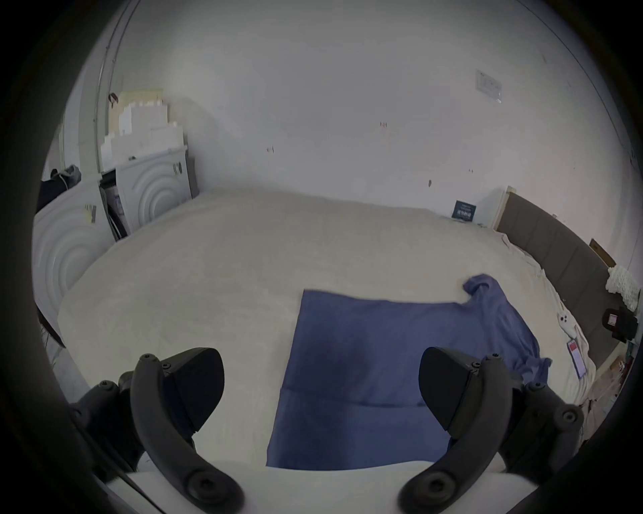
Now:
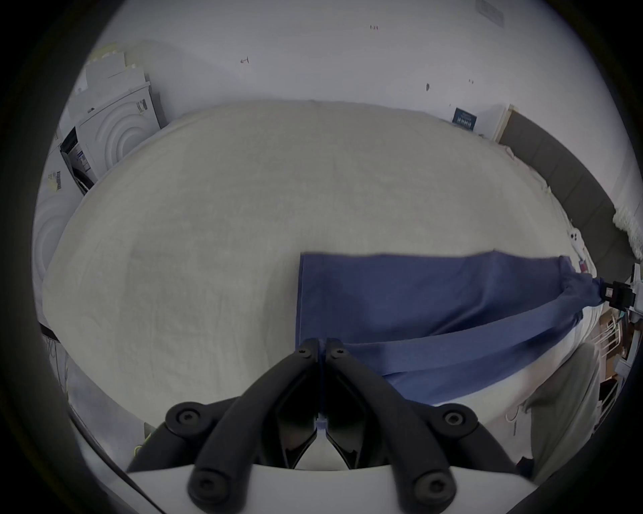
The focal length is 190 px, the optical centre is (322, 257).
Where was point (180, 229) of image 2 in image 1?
[203, 332]
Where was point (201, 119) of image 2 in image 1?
[227, 205]
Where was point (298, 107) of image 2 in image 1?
[310, 212]
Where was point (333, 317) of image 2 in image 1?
[296, 418]
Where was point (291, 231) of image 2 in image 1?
[280, 356]
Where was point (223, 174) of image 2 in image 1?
[239, 290]
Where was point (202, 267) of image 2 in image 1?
hidden
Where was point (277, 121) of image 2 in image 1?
[289, 232]
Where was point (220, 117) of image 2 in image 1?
[243, 209]
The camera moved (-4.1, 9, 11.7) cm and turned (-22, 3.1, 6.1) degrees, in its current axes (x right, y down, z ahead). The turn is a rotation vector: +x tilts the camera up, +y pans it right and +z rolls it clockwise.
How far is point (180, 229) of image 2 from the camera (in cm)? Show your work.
Match in image 1: (203, 332)
Lens distortion: too large to triangulate
Estimated depth ≈ 22.3 cm
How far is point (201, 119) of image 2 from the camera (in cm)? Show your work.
Match in image 1: (227, 205)
Lens distortion: too large to triangulate
Estimated depth ≈ 56.7 cm
